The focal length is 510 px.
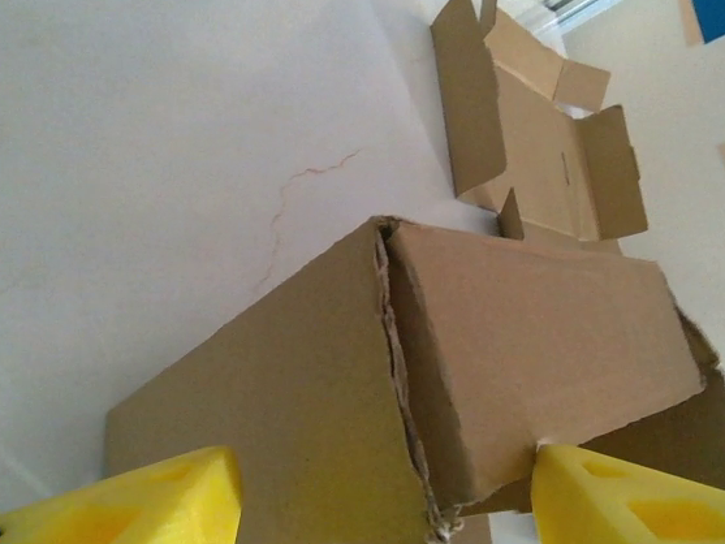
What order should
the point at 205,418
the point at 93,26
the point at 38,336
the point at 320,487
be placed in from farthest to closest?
the point at 93,26, the point at 38,336, the point at 205,418, the point at 320,487

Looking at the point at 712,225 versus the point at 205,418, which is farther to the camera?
the point at 712,225

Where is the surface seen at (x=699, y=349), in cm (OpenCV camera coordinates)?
(12.0, 2.8, 17.7)

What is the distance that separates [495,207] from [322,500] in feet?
1.135

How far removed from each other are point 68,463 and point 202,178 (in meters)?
0.128

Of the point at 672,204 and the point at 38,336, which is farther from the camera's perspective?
the point at 672,204

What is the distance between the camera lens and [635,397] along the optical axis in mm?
127

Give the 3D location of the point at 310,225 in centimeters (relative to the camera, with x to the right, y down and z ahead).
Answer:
(-2.8, -2.5, 27.5)

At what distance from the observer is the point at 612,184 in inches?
21.23

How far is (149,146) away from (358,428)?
182 millimetres

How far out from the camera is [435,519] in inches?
3.02

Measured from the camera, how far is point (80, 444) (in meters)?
0.179

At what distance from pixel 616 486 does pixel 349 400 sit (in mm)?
44

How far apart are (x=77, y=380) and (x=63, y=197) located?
0.069 metres

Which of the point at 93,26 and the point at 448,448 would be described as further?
the point at 93,26

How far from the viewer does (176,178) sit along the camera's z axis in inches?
9.00

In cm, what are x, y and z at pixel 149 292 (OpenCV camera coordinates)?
(-8.6, 0.8, 20.8)

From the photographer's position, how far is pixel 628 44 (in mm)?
634

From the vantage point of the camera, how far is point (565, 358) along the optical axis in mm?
110

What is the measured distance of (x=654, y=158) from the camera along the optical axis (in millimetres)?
621

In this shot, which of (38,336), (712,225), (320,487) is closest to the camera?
(320,487)

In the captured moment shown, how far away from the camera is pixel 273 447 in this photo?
0.346ft

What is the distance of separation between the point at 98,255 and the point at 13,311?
3.5 centimetres
